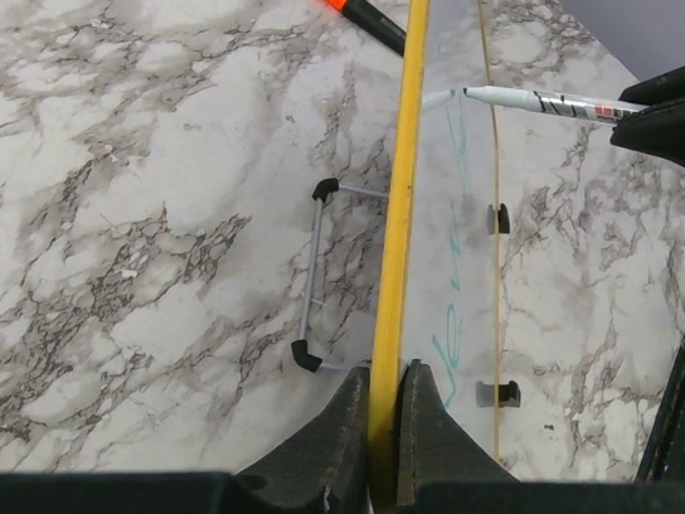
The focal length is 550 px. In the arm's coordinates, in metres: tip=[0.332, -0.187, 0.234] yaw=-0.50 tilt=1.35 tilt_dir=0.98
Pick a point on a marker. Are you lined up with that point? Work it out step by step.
Marker: at (557, 103)
Where the gripper would land if it went straight down: (257, 488)
Error right in the image ≈ 0.084 m
Error up in the image ≈ 0.148 m
Image right, in the arm's axes = (cos(yaw), sin(yaw)) = (cos(-0.50), sin(-0.50)) = (0.878, -0.479)
Image up, in the arm's axes = (-sin(yaw), cos(yaw)) = (0.479, 0.878)
Move = error right × image right + error up × image up = 0.084 × (0.878, -0.479) + 0.148 × (0.479, 0.878) = (0.145, 0.090) m
New position = tip + move = (0.332, -0.187) + (0.145, 0.090) = (0.477, -0.097) m
Length of the move = √(0.145² + 0.090²) = 0.171 m
Lined up (within 0.02 m)? 0.171 ≥ 0.02, so no
